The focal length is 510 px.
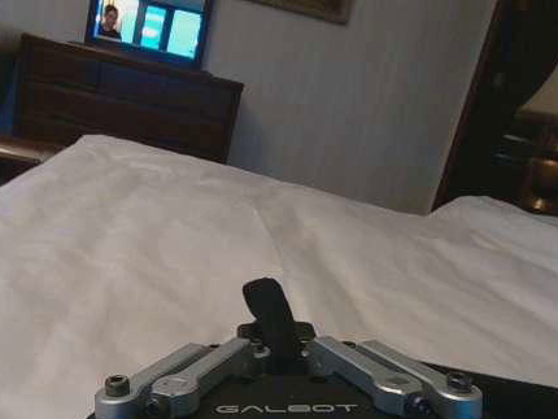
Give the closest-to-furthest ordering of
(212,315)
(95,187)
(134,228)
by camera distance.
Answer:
1. (212,315)
2. (134,228)
3. (95,187)

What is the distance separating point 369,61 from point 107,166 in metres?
2.643

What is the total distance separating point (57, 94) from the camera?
2559 millimetres

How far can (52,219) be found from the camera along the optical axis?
61.7cm

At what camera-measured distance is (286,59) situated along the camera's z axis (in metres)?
3.221

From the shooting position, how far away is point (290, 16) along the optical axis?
10.377ft

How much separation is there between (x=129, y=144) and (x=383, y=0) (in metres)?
2.510

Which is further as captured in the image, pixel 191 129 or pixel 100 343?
pixel 191 129

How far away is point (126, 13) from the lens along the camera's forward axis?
9.640ft

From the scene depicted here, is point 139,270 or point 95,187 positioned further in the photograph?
point 95,187

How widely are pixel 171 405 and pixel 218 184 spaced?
0.934m

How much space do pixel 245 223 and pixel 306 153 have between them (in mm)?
2651

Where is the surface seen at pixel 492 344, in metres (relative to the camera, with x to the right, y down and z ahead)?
(0.232, 0.148, 0.572)

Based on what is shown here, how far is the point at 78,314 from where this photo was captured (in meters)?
0.395

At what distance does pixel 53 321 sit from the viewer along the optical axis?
1.229 ft

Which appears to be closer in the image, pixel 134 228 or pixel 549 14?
pixel 134 228

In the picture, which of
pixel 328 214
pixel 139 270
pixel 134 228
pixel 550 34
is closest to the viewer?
pixel 139 270

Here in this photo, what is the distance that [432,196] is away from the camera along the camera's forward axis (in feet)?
11.934

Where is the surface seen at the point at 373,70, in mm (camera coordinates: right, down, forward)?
(600, -892, 3349)

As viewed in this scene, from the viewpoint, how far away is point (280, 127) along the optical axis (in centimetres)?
331.5

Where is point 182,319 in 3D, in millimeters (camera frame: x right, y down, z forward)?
(-84, 96, 441)

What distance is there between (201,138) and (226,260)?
2225 mm

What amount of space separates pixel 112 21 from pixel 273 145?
4.021 feet
